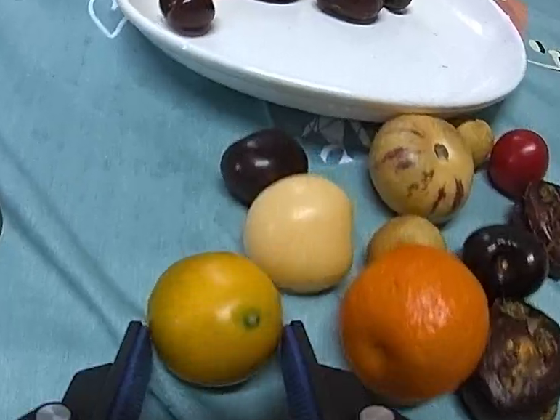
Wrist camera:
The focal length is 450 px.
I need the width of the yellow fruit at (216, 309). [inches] approx. 1.4 inches
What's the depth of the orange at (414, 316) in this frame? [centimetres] approx. 10.4 centimetres
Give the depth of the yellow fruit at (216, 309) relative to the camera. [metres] approx. 0.108 metres
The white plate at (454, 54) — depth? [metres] approx. 0.240 metres
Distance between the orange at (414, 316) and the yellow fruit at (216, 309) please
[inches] approx. 2.0 inches
